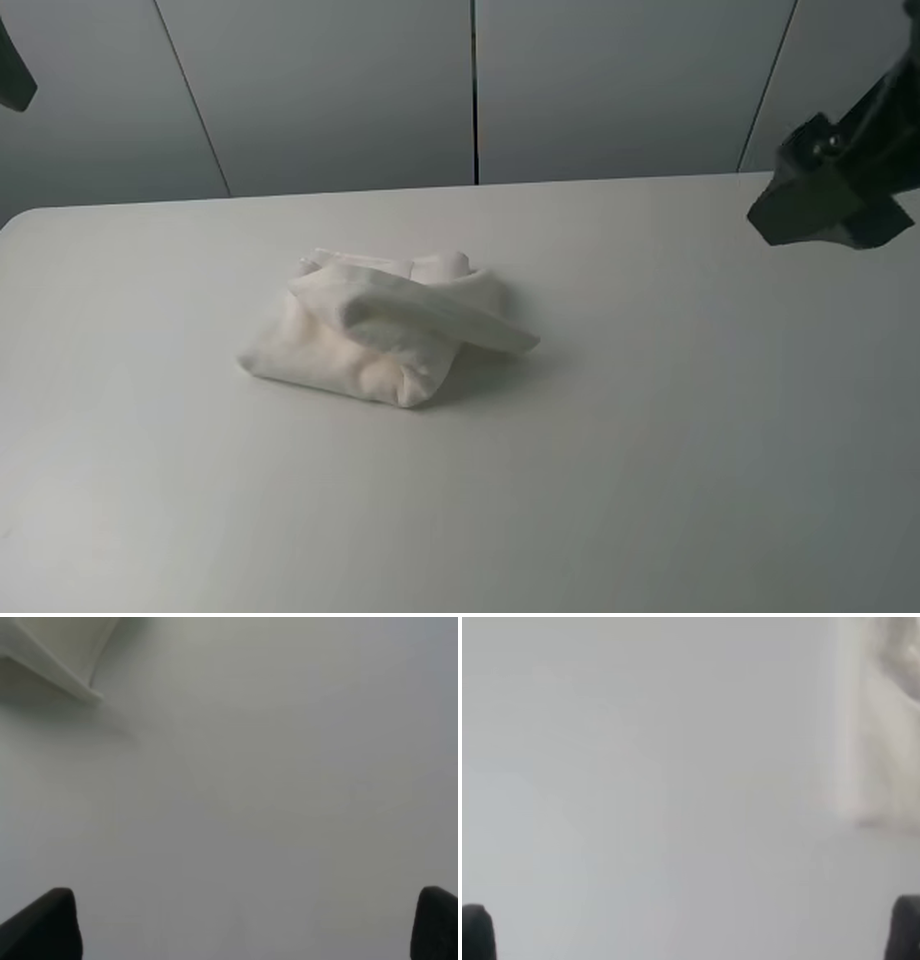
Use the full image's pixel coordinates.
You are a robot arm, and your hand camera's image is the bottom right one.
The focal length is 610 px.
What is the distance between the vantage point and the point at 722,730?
0.416 meters

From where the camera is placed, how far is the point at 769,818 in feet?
1.324

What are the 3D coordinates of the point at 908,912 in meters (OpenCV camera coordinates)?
(0.039, 0.022, 0.113)

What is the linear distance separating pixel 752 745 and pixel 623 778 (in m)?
0.091

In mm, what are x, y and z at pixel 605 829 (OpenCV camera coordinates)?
(-58, 28, 415)

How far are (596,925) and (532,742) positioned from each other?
13.5cm

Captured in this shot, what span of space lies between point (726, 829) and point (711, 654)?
0.402 feet

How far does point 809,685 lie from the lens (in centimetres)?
41.3

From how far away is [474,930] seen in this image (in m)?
0.110

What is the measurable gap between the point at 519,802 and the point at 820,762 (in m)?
0.208

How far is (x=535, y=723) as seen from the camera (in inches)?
16.95

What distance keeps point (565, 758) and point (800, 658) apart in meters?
0.176

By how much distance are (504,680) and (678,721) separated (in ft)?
0.433

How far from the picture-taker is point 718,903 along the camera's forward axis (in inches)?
15.71

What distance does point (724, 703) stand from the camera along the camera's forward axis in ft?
1.371

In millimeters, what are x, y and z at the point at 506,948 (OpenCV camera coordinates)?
(-125, 108, 412)

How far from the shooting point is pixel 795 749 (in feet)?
1.340

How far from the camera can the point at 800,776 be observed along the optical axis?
15.97 inches
